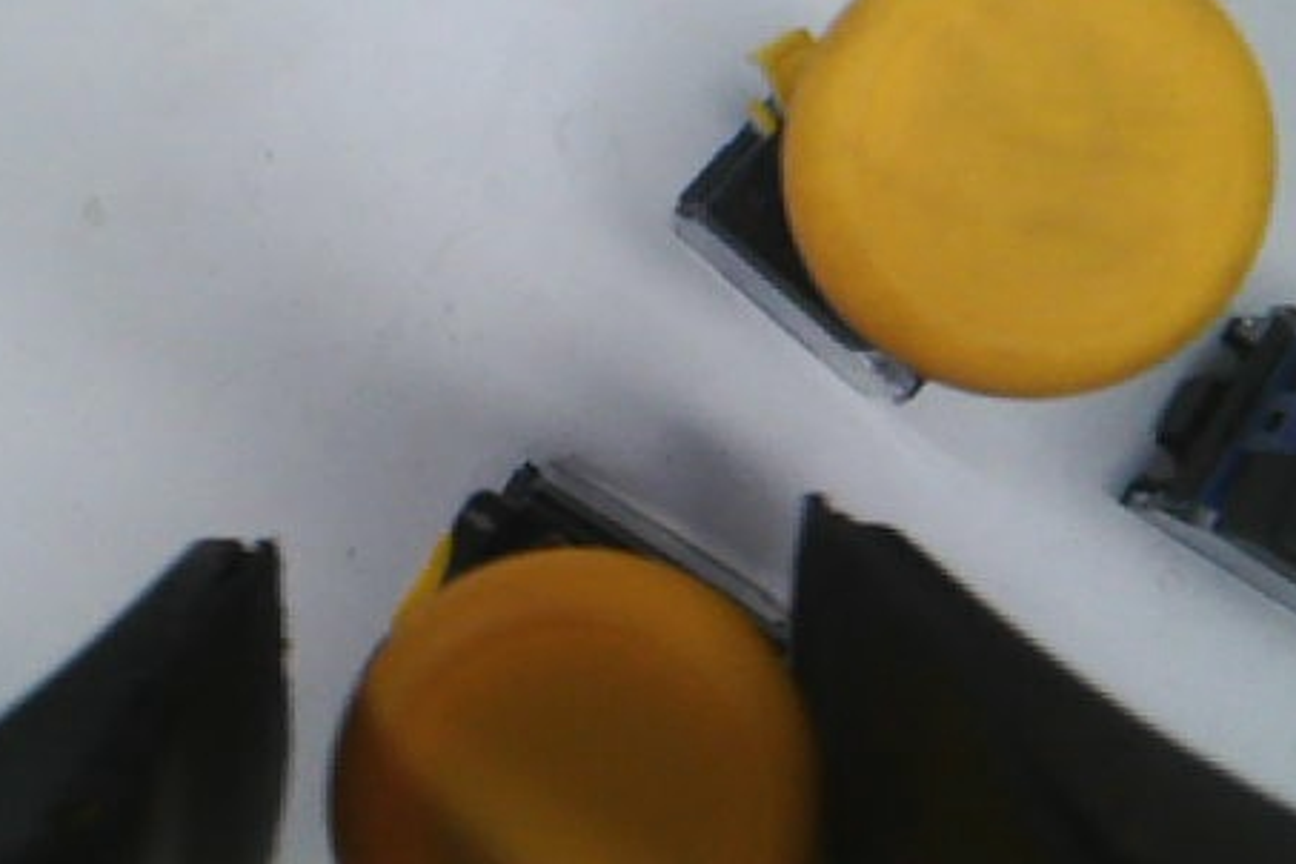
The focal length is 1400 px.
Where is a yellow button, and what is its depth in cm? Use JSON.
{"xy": [1028, 133], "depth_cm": 10.9}
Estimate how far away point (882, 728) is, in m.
0.101
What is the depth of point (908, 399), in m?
0.170
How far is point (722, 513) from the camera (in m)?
0.184
